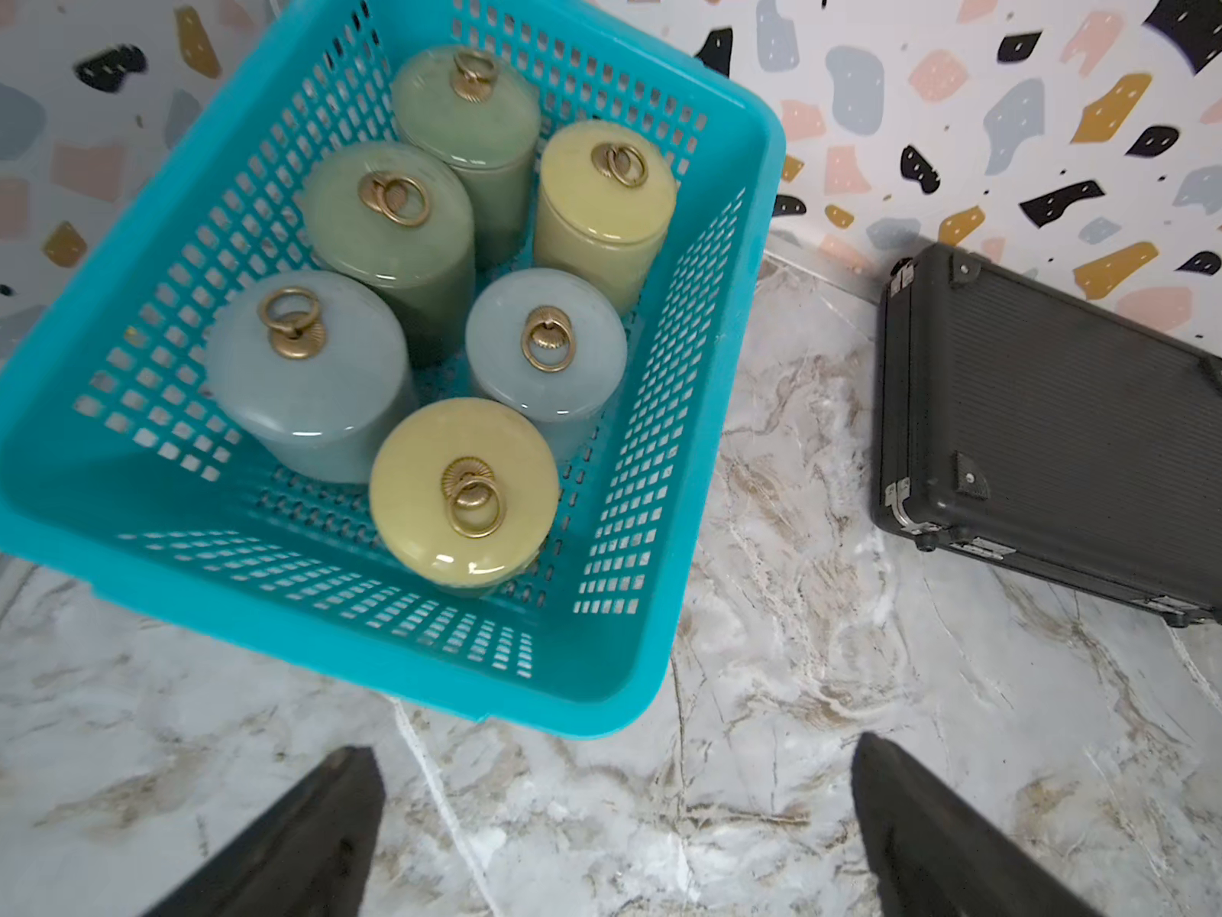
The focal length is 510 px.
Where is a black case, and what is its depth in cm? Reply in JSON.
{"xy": [1061, 450], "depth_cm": 34.9}
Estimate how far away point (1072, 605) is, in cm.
39.0
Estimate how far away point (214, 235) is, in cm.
23.5
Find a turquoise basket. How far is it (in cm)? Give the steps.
Position in the image: (108, 479)
Endpoints: (112, 231), (722, 421)
Span in pixels = sqrt((722 - 112)^2 + (421 - 231)^2) = 639 px
Actual span ≈ 26.4 cm
Depth = focal length * actual span / span in pixels = 510 * 26.4 / 639 = 21.1 cm
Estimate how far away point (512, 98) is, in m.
0.286
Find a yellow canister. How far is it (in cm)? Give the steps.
Position in the image: (607, 183)
Endpoints: (539, 182), (663, 239)
Span in pixels = sqrt((663 - 539)^2 + (239 - 182)^2) = 136 px
Actual span ≈ 7.4 cm
Depth = focal length * actual span / span in pixels = 510 * 7.4 / 136 = 27.8 cm
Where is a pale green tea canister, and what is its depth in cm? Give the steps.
Position in the image: (389, 212)
Endpoints: (361, 281), (465, 190)
Span in pixels = sqrt((465 - 361)^2 + (281 - 190)^2) = 138 px
Actual span ≈ 6.9 cm
Depth = focal length * actual span / span in pixels = 510 * 6.9 / 138 = 25.5 cm
